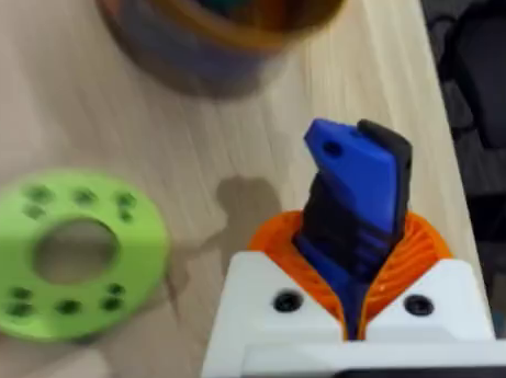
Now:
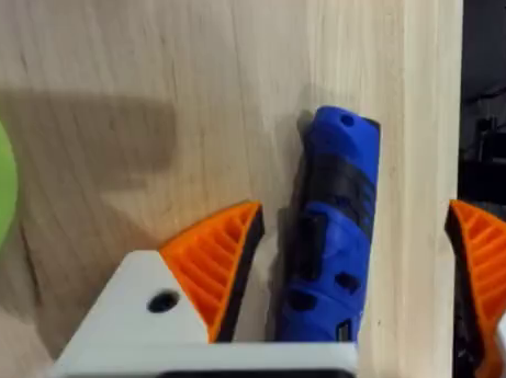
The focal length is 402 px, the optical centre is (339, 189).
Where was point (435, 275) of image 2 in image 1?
hidden
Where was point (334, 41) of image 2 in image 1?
hidden
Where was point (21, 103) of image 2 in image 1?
[164, 202]
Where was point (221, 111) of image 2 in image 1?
[267, 190]
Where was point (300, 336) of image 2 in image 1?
hidden
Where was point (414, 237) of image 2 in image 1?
hidden
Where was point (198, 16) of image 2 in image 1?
[247, 139]
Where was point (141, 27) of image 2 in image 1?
[217, 152]
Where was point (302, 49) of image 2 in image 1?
hidden
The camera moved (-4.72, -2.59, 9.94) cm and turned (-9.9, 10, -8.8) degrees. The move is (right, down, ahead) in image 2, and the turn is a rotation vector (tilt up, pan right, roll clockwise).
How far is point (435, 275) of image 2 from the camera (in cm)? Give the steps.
Same point in image 1: hidden, so can't triangulate
Depth by eye ≈ 36.7 cm
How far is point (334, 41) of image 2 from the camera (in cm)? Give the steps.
Same point in image 1: hidden, so can't triangulate
Depth by eye ≈ 23.2 cm
